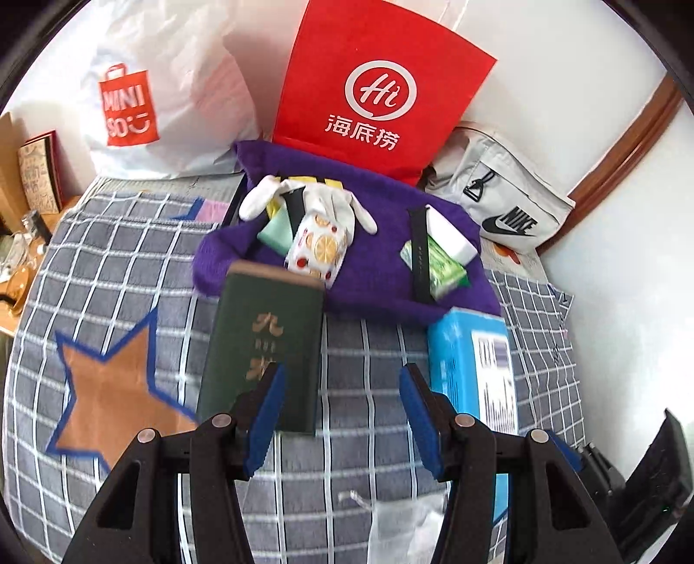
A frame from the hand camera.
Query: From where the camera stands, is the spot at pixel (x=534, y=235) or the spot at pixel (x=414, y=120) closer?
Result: The spot at pixel (x=414, y=120)
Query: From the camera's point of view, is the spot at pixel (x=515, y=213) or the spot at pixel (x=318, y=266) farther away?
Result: The spot at pixel (x=515, y=213)
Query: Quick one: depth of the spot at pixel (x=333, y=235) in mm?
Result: Approx. 259 mm
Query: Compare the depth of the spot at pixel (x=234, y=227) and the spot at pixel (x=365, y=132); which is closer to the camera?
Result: The spot at pixel (x=234, y=227)
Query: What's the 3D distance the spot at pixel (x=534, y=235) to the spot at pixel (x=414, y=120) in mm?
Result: Approx. 339 mm
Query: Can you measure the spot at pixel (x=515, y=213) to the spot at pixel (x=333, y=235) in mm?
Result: Approx. 342 mm
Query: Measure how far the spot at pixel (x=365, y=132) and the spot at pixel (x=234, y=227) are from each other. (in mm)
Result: Approx. 207 mm
